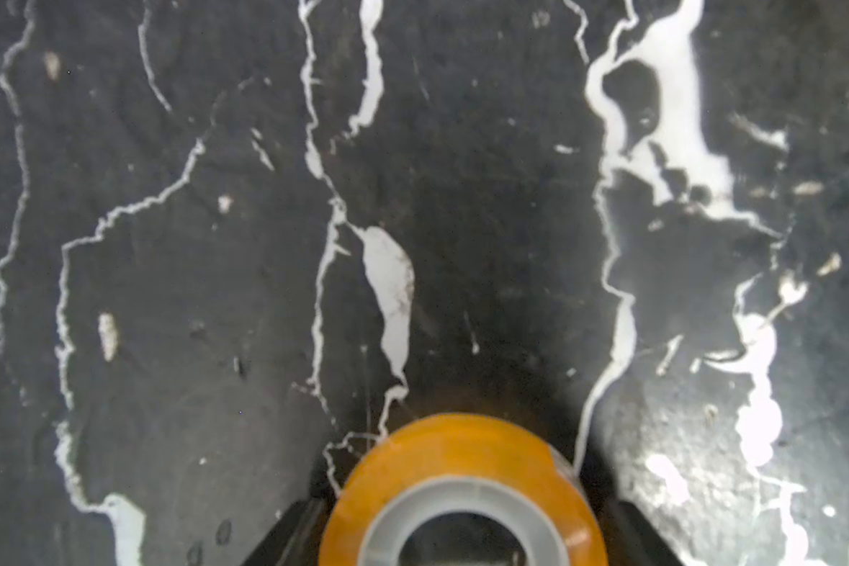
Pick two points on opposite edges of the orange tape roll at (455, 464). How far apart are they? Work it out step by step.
Real size ≈ 4.8 cm
Opposite edges: (320, 555), (605, 555)
Size in the image = 605 − 320 = 285 px
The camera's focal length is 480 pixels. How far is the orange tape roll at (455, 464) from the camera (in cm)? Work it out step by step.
Distance from the camera = focal length × real size / size in the image = 480 × 4.8 / 285 = 8.1 cm
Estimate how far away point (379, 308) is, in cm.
8.2
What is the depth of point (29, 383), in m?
0.09
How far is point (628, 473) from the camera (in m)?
0.09
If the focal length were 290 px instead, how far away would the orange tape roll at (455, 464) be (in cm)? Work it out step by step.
Distance from the camera = focal length × real size / size in the image = 290 × 4.8 / 285 = 4.9 cm
